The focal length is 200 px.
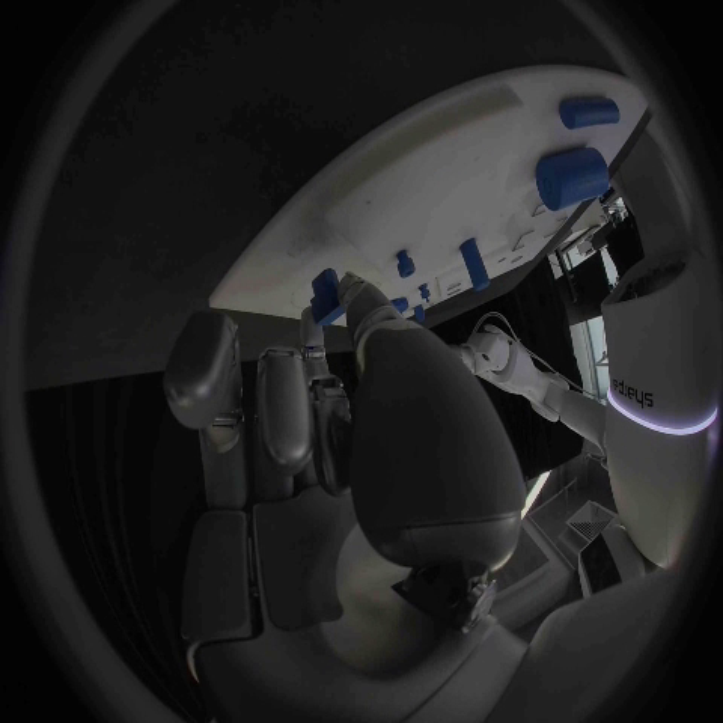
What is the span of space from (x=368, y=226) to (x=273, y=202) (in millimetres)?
54

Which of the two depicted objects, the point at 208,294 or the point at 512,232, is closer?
the point at 208,294

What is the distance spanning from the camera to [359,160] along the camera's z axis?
0.077 metres

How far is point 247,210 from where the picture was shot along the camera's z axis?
0.088m

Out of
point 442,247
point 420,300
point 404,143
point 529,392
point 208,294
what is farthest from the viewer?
point 529,392

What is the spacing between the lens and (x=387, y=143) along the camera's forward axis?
7.1 cm

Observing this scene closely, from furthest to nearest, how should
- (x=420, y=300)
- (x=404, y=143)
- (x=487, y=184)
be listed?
(x=420, y=300), (x=487, y=184), (x=404, y=143)

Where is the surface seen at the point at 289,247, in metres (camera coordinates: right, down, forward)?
(-0.042, -0.058, 0.119)

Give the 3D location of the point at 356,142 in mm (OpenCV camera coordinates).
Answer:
(0, -83, 75)

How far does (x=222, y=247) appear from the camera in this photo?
102mm

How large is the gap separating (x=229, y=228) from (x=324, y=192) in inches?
2.22

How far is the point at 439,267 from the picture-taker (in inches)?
7.44

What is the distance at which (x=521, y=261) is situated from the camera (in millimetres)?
278

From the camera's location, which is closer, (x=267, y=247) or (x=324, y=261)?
(x=267, y=247)

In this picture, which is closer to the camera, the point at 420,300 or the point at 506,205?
the point at 506,205

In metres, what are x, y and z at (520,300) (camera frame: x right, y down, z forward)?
(1.239, -0.362, 1.203)

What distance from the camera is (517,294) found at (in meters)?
1.209

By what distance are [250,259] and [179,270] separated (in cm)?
5.0

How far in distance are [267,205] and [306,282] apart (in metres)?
0.075

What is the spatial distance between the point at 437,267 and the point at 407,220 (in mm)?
93

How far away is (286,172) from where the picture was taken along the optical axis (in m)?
0.079

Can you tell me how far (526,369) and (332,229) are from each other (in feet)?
1.823

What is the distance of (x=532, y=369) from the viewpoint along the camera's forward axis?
422 mm
